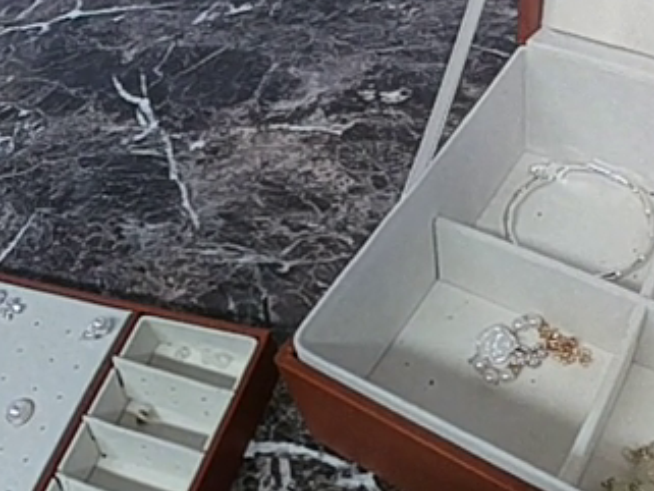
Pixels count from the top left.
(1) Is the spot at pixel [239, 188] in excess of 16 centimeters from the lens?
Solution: Yes.
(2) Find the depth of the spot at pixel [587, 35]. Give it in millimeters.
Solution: 276 millimeters from the camera.
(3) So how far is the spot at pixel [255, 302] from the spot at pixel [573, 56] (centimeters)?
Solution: The distance is about 17 centimeters.
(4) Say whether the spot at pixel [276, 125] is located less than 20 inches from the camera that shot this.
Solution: Yes.
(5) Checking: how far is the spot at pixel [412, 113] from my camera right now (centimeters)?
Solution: It's 36 centimeters away.
